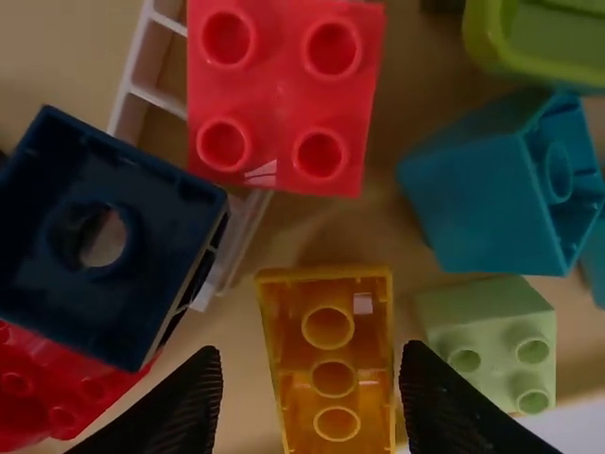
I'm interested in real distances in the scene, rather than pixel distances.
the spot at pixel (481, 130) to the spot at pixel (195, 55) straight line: 2 inches
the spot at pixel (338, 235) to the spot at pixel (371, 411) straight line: 2 inches
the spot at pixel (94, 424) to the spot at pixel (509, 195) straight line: 6 inches
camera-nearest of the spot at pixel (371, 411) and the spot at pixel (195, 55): The spot at pixel (195, 55)
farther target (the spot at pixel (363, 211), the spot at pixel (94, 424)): The spot at pixel (94, 424)
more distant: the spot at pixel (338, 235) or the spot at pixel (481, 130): The spot at pixel (338, 235)
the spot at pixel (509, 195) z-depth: 3 inches
